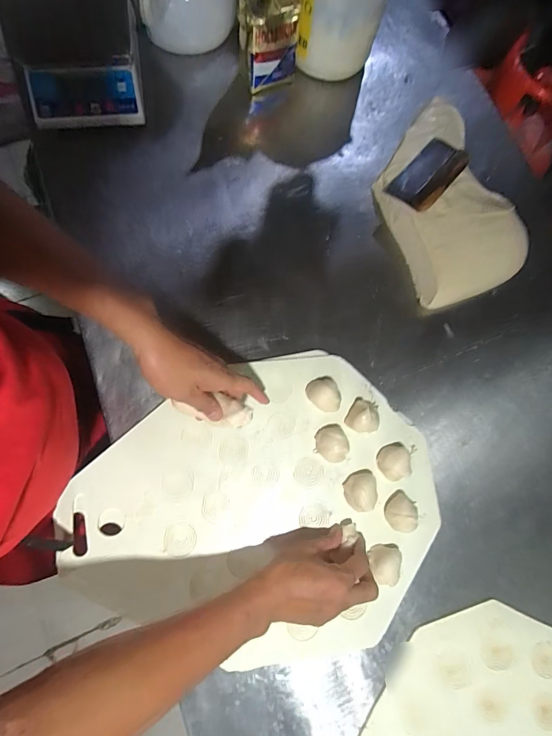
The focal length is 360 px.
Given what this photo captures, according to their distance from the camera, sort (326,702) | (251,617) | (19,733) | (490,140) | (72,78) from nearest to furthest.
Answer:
1. (19,733)
2. (251,617)
3. (326,702)
4. (72,78)
5. (490,140)

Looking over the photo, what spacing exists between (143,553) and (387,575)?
12.82 inches

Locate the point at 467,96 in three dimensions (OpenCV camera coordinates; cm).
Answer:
(38.1, -54.2, 71.7)

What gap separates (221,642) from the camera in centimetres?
36.5

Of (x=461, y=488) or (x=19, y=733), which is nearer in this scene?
(x=19, y=733)

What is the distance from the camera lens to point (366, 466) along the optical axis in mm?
529

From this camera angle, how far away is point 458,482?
0.544 m

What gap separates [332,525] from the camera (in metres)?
0.505

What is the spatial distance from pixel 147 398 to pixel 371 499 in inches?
14.03

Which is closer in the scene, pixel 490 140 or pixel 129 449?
pixel 129 449

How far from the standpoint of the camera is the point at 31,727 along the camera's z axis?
0.263m

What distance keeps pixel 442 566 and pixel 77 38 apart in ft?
3.904

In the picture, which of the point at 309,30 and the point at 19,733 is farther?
the point at 309,30

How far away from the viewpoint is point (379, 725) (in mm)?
466

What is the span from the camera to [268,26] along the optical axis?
1.929 ft

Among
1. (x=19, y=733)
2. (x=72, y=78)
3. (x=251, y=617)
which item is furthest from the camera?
(x=72, y=78)

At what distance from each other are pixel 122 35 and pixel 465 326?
83.6 cm

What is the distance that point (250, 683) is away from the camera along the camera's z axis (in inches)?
18.51

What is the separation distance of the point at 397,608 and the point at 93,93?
0.939 meters

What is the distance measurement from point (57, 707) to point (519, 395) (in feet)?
2.177

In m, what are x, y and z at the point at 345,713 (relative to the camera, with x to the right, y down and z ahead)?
(0.091, 0.452, 0.469)

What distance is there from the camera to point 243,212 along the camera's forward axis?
0.637 meters

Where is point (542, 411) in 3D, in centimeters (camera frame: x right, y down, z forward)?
(42.1, 6.9, 56.7)
